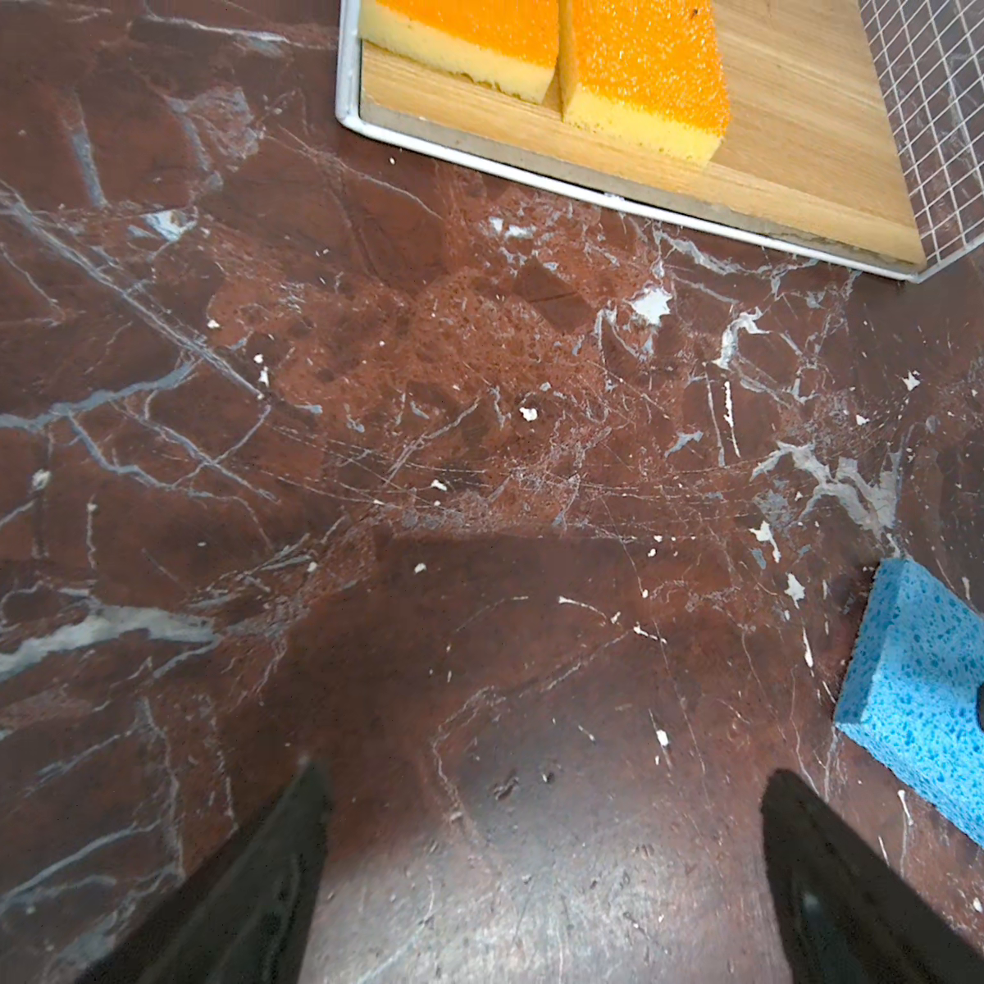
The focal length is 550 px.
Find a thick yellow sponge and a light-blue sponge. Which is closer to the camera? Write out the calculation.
Thick yellow sponge: pixel (483, 38), depth ~ 19.6 cm
Light-blue sponge: pixel (931, 653), depth ~ 22.5 cm
Comparison: 19.6 < 22.5
Closer: thick yellow sponge
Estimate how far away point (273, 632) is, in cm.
15.3
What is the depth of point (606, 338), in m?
0.222
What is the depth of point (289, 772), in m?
0.146
